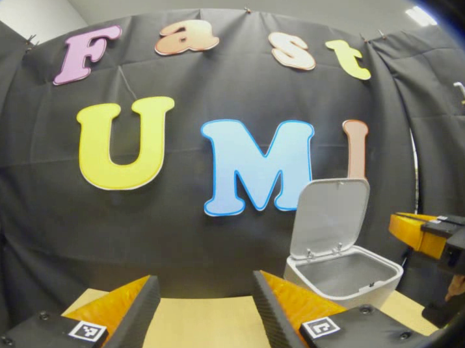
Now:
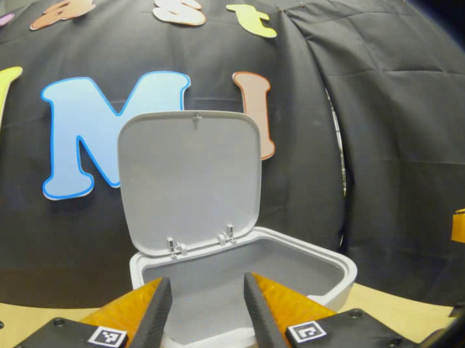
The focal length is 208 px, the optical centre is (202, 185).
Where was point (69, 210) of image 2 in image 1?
[217, 223]
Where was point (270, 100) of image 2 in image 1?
[367, 143]
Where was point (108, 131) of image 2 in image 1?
[257, 169]
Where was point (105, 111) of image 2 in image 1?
[255, 153]
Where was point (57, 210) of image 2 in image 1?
[209, 223]
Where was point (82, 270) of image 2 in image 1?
[220, 268]
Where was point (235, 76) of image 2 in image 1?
[344, 124]
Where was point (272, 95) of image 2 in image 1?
[369, 138]
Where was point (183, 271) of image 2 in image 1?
[311, 271]
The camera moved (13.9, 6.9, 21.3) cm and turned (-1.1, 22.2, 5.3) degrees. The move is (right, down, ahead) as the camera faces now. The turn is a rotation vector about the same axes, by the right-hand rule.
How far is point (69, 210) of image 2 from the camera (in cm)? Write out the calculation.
In image 1: (217, 223)
Lens distortion: too large to triangulate
Depth ≈ 40.7 cm
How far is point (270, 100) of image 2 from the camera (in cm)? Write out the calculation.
In image 1: (367, 143)
Lens distortion: too large to triangulate
Depth ≈ 65.3 cm
